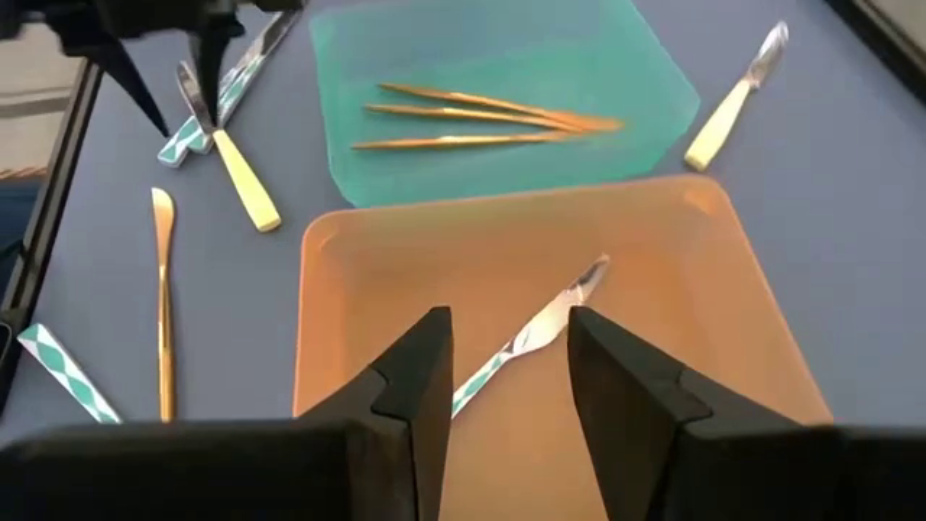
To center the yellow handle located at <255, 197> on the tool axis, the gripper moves 16.8 cm left and 2.5 cm down.
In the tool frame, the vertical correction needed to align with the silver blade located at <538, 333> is 9.5 cm down.
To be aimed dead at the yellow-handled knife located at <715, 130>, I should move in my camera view up.
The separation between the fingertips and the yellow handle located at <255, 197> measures 30.7 cm.
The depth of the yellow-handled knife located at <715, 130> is 38.0 cm.
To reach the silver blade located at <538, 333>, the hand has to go right.
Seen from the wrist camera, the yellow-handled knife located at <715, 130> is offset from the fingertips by 19.6 cm right.
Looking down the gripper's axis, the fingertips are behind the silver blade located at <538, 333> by 17.3 cm.
